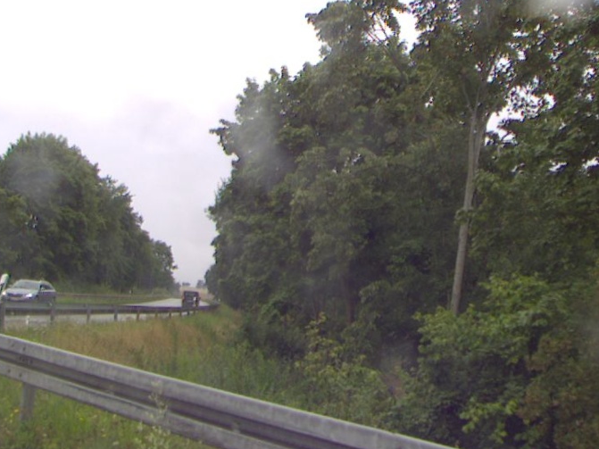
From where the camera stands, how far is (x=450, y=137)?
80.2 ft

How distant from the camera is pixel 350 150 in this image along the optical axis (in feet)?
106

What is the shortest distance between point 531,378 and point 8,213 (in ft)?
237

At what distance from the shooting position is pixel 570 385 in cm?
934

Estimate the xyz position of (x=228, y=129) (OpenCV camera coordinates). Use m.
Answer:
(-3.44, -4.37, 43.40)

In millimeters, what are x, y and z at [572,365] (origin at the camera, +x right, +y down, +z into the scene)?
(2738, 1364, 8762)

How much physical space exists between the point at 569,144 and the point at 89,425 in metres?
8.55

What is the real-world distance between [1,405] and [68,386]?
74.5 inches

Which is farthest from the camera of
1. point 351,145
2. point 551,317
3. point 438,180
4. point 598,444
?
point 351,145

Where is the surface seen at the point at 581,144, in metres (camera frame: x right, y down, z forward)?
(3.93, -1.05, 12.46)

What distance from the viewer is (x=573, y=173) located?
46.4 feet

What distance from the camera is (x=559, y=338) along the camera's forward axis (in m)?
9.69

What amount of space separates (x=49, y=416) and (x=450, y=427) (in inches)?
219

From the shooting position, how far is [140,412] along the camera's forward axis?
5406 millimetres

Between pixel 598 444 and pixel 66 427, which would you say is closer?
pixel 66 427

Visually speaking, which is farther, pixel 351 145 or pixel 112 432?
pixel 351 145

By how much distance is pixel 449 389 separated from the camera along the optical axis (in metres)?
10.8

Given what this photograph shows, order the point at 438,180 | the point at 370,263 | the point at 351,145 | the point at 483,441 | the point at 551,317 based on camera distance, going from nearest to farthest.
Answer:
the point at 551,317 < the point at 483,441 < the point at 438,180 < the point at 351,145 < the point at 370,263

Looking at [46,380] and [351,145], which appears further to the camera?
[351,145]

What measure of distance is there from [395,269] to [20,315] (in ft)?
50.2

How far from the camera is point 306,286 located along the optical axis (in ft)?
106

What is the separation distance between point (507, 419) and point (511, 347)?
0.93 meters

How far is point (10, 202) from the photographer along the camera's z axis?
7599 cm
